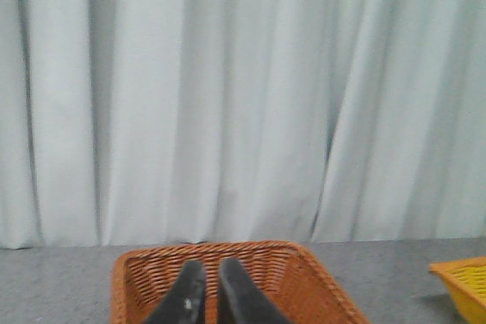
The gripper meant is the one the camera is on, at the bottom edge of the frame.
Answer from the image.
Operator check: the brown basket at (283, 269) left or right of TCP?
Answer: right
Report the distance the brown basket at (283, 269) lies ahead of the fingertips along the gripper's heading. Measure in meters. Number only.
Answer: 0.368
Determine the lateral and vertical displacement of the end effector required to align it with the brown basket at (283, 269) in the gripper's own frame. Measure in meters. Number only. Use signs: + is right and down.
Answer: (0.098, 0.210)
